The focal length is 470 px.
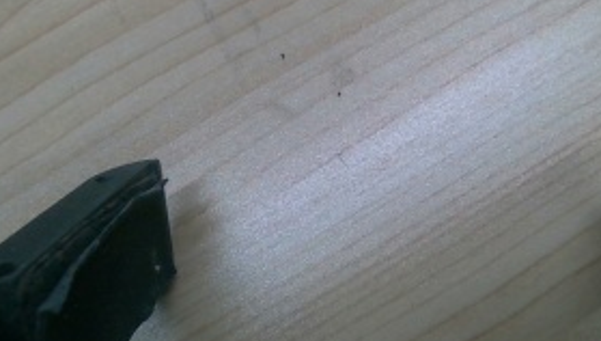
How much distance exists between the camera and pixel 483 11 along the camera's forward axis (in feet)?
0.355

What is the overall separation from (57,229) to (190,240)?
3.8cm

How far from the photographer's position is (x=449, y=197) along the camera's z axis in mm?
99

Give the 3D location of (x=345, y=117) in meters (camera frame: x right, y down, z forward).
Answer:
(0.010, -0.012, 0.106)

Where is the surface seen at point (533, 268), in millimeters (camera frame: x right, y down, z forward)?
(48, 20, 94)

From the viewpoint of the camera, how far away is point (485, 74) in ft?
0.343

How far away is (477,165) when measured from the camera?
0.328 ft

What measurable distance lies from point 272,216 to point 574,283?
0.064 m

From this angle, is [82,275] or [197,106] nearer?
[82,275]

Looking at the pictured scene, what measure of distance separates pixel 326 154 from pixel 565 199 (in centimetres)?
5.3

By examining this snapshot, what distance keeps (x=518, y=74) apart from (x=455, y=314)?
0.056 metres

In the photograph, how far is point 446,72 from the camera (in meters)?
0.106

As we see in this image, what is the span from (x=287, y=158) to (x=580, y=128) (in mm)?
66

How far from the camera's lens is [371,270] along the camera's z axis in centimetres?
9.7

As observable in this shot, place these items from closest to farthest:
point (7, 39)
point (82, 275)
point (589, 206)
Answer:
point (82, 275) → point (589, 206) → point (7, 39)

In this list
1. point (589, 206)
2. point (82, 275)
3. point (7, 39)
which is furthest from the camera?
point (7, 39)

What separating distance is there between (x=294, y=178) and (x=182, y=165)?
0.083ft

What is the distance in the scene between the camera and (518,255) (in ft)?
0.310

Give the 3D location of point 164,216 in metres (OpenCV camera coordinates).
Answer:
(-0.024, 0.008, 0.087)

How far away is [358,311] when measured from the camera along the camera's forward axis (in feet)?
0.315

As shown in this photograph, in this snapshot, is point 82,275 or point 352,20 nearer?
point 82,275

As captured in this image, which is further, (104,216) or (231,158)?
(231,158)

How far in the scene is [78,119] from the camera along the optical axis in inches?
4.43
